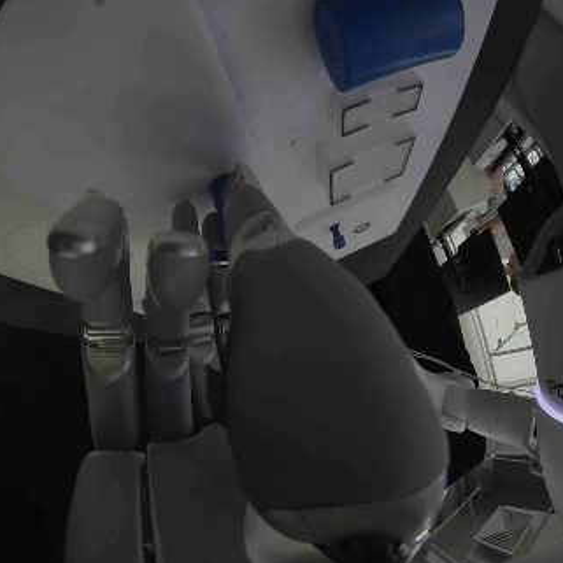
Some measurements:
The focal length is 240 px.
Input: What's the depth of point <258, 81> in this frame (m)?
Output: 0.096
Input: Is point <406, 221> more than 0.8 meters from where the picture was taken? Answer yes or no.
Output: no
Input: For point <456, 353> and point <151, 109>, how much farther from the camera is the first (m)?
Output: 1.084
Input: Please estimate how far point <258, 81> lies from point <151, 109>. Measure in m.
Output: 0.051
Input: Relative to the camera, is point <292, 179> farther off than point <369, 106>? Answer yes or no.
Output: yes
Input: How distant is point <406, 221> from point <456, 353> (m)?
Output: 1.252
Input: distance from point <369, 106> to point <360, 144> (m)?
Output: 0.024
